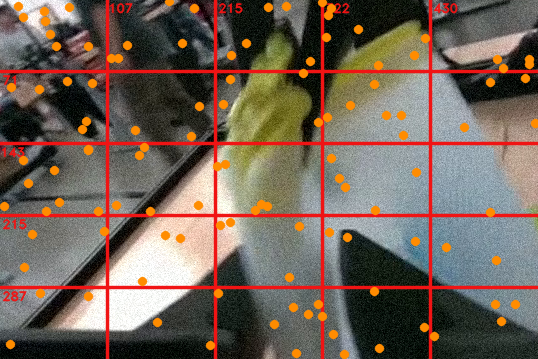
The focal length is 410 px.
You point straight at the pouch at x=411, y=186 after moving 0.035 metres right and 0.006 metres up.
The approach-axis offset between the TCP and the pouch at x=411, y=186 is 0.031 metres.
